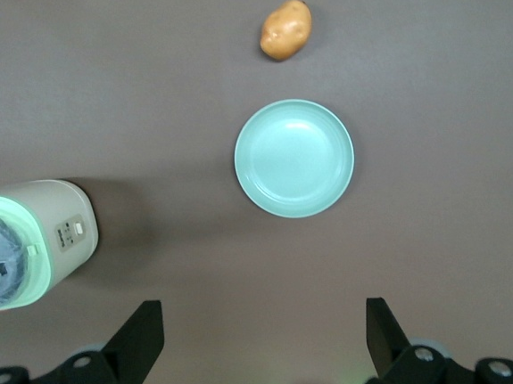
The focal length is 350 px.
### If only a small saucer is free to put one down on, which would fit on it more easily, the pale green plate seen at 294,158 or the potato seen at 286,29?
The potato

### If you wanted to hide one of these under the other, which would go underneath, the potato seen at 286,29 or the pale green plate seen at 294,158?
The potato

